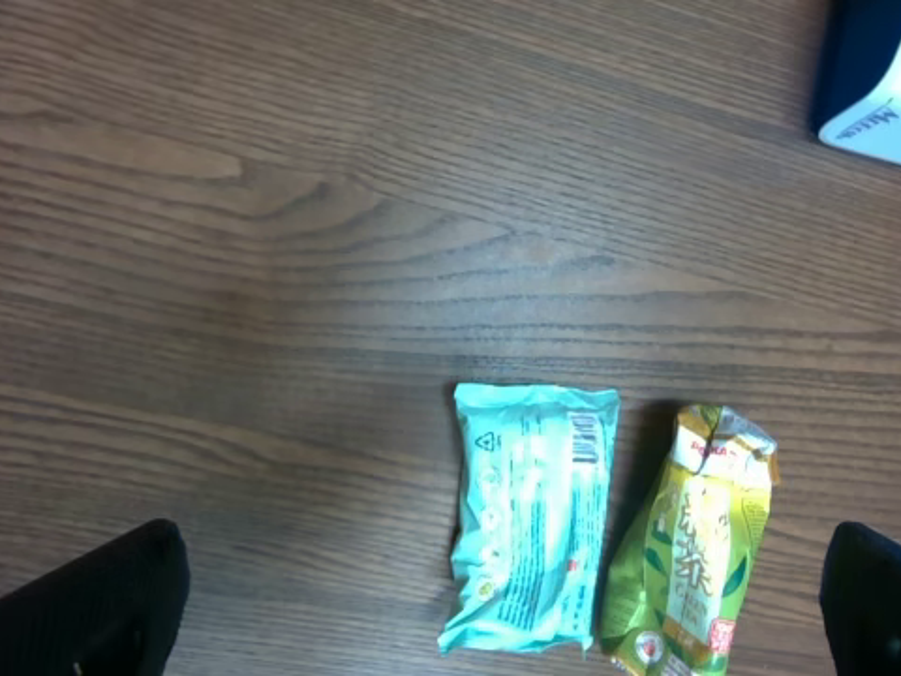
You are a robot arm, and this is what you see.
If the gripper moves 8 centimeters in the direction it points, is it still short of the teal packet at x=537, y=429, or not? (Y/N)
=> Y
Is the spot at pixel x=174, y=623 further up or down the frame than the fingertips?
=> down
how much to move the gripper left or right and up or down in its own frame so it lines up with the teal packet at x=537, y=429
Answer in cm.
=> right: 2 centimeters, down: 9 centimeters
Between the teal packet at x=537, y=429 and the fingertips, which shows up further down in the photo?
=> the fingertips
